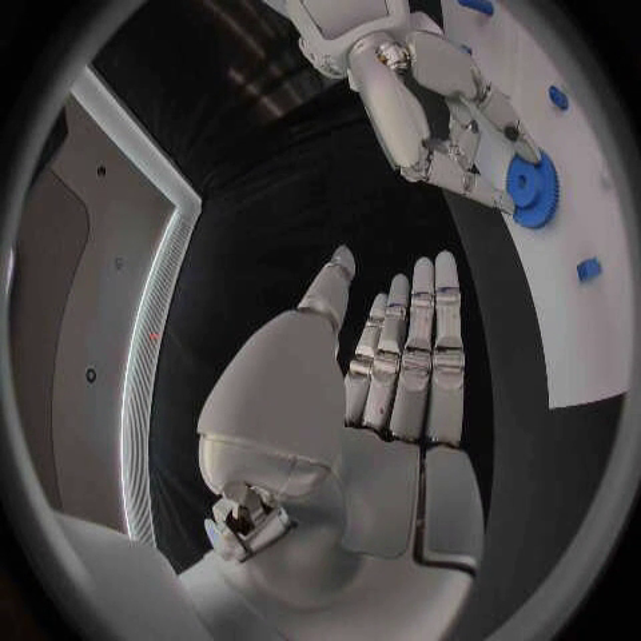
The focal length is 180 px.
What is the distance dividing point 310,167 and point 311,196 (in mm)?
272

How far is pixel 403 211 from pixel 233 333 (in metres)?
0.838

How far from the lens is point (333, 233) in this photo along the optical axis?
73.9 centimetres

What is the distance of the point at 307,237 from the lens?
782 mm

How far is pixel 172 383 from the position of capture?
75.9cm

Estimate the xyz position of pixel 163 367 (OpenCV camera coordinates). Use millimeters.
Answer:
(-960, 228, 826)

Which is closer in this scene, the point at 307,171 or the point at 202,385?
the point at 202,385

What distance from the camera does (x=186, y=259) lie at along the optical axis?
44.78 inches

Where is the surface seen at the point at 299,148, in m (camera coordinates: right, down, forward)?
(-0.175, -1.038, 1.130)

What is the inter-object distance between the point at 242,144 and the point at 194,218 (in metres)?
0.664

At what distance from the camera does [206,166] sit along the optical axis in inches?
46.68

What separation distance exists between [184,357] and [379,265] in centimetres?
100.1

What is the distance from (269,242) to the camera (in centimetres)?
86.0

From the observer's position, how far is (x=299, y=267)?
2.418 ft

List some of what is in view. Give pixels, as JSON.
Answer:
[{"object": "board", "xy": [588, 334]}]

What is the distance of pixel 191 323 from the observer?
0.858m

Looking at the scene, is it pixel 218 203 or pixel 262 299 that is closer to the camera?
pixel 262 299

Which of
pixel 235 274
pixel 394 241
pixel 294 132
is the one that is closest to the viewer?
pixel 394 241
